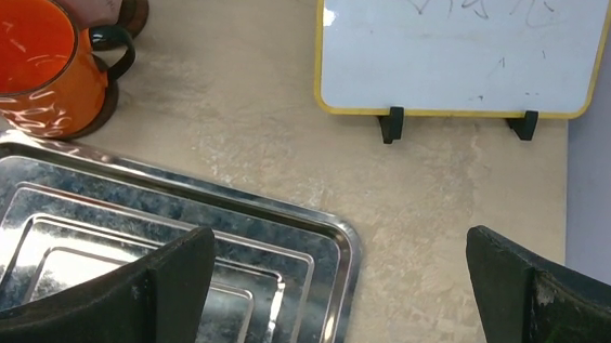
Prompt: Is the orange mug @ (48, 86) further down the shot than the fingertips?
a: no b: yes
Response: a

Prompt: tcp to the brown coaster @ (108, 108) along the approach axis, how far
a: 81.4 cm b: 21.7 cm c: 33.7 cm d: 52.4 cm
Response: b

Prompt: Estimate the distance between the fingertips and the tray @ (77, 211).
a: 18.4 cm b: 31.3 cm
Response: b

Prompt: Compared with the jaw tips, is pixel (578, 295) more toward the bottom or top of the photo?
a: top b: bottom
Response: b

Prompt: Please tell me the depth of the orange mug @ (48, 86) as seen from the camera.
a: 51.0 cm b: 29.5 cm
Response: b

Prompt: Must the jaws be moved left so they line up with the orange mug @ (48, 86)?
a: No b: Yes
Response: b

